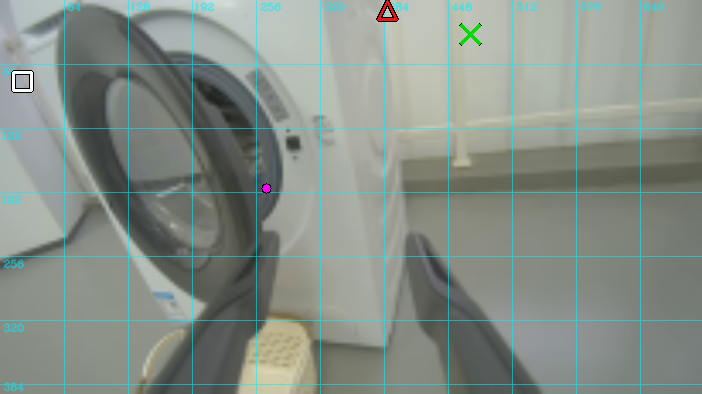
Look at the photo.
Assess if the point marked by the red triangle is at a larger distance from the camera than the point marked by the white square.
No
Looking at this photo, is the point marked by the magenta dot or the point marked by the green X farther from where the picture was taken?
The point marked by the green X
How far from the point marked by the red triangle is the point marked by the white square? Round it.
About 184 centimeters
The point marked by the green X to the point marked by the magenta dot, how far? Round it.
About 94 centimeters
